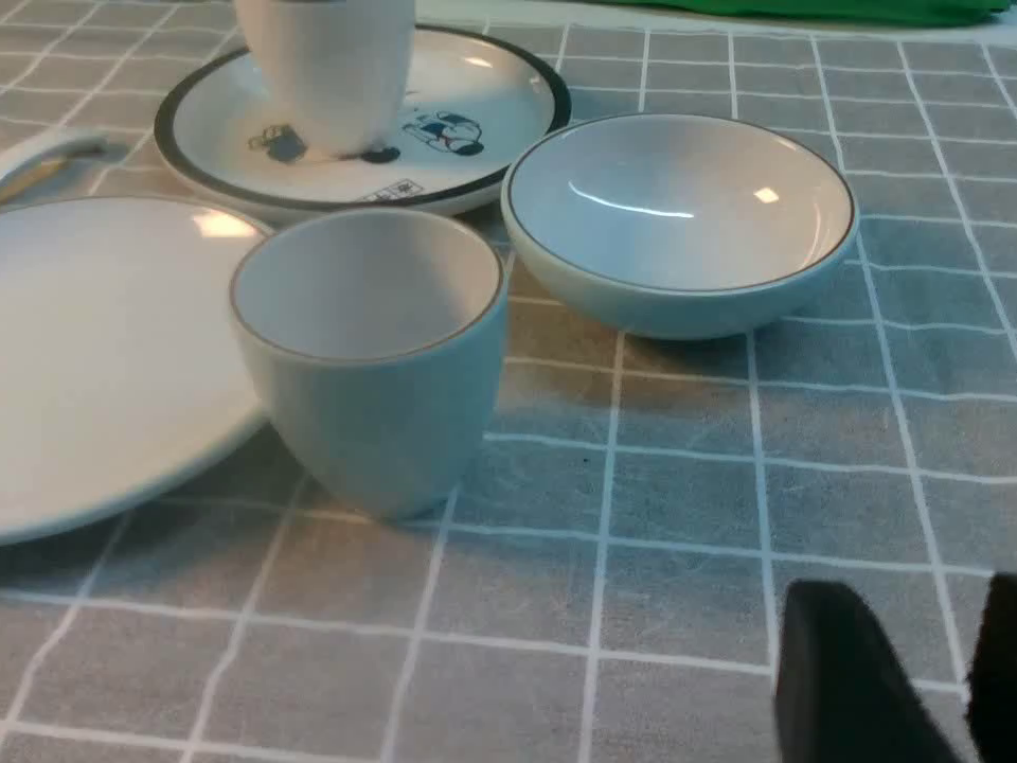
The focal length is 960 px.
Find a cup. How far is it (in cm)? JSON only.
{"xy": [370, 361], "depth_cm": 22.9}
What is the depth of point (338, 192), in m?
0.41
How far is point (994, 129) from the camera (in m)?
0.47
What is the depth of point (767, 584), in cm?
27.0
